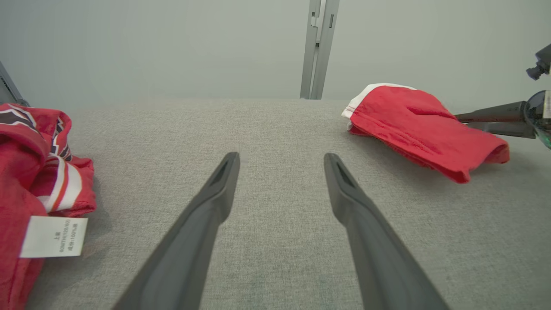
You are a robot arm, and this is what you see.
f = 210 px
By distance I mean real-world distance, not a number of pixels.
> Point 371,53 and point 59,162: distance?
I'd say 756 mm.
> How far is point 474,213 located from point 485,155?
Estimated: 60 mm.
> Need to know the nearer one: point 393,212 or point 371,53.
Closer: point 393,212
> How far from the camera would you say point 485,155 is?
I'd estimate 204 mm.
> Point 474,213: less than 130 mm from camera? Answer yes or no.
no
